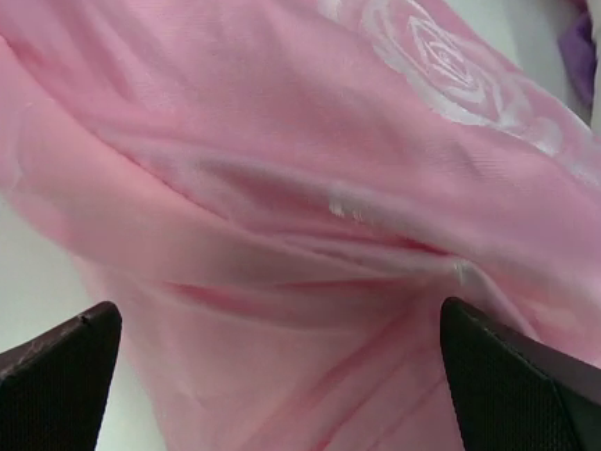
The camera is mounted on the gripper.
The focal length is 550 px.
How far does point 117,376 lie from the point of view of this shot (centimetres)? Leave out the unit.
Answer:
40.7
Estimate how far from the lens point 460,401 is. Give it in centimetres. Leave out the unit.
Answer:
13.1
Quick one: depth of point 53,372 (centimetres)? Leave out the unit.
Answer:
10.4
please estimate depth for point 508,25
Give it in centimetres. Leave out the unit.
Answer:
58.8
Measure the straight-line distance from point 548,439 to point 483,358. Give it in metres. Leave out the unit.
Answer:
0.030
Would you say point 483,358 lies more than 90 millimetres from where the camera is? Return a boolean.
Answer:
true
